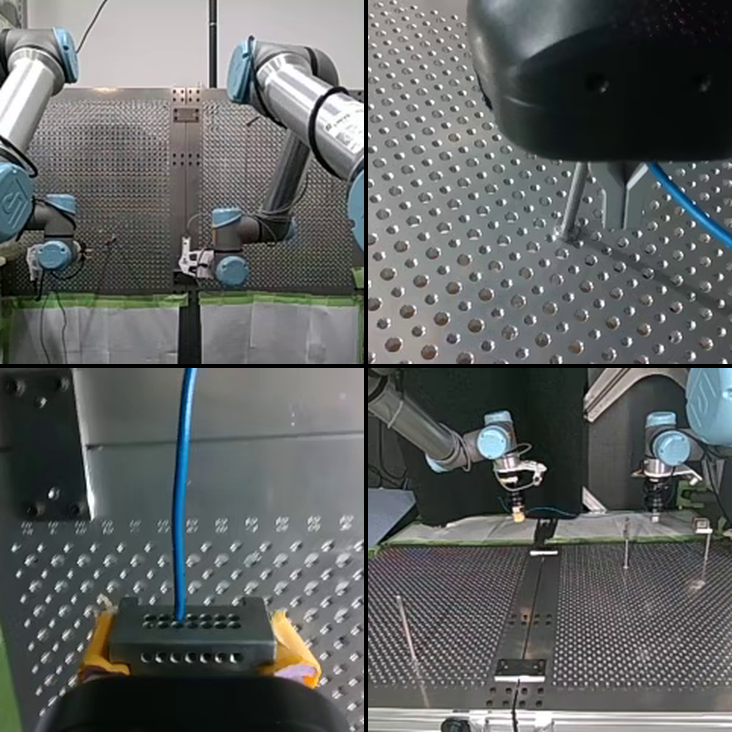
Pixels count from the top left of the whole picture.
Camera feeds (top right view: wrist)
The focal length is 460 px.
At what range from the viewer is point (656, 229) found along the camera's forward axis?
0.331 m

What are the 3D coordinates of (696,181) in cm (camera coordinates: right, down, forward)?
(11.8, -0.1, 36.5)

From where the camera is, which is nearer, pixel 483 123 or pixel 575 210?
pixel 575 210

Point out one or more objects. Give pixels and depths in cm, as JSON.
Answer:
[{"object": "post", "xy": [573, 199], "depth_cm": 28.9}]

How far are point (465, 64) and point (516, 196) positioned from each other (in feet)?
0.487

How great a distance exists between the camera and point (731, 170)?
0.376 metres

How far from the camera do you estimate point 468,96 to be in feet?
1.296

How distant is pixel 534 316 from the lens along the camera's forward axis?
0.922 ft

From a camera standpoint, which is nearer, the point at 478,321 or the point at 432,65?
the point at 478,321

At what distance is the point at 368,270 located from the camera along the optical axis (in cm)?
28.9

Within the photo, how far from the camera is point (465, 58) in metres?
0.424

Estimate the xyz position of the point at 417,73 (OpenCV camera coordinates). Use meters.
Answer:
(-0.111, -0.091, 0.404)

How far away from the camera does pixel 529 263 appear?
11.93 inches

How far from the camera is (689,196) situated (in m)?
0.355

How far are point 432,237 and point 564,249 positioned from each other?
87 millimetres

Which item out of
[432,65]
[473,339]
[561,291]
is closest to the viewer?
[473,339]

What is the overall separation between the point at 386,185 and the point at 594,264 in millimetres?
153

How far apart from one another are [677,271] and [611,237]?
52mm
